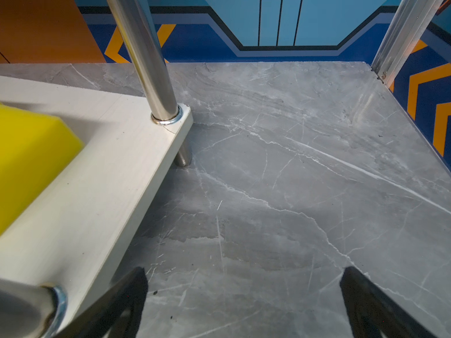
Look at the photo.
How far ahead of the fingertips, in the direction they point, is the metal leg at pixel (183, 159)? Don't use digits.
one hundred forty-eight millimetres
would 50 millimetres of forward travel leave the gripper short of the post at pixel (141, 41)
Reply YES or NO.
YES
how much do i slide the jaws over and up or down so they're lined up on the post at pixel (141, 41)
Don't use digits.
seventy-two millimetres left; one hundred millimetres up
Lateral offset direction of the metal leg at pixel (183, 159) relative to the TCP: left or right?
left
